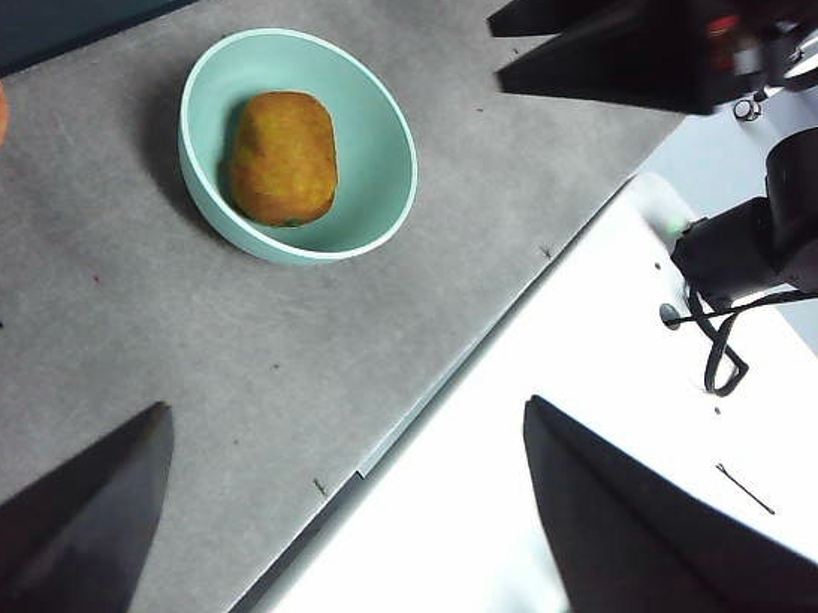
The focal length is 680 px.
The fingertips lie closer to one of the small brown oval fruit and the bowl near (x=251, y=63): the small brown oval fruit.
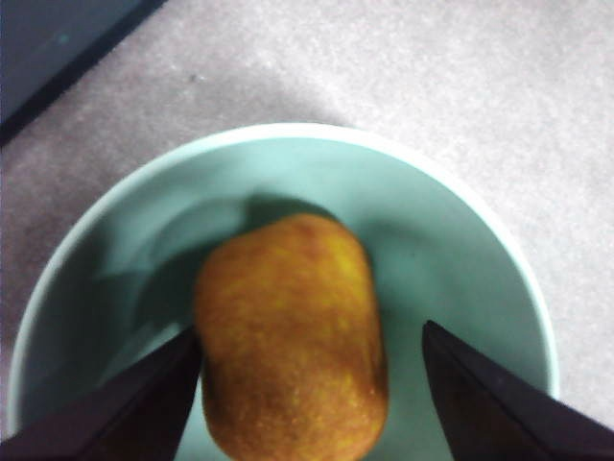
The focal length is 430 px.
The fingertips lie closer to one of the bowl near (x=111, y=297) and the small brown oval fruit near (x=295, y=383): the small brown oval fruit.
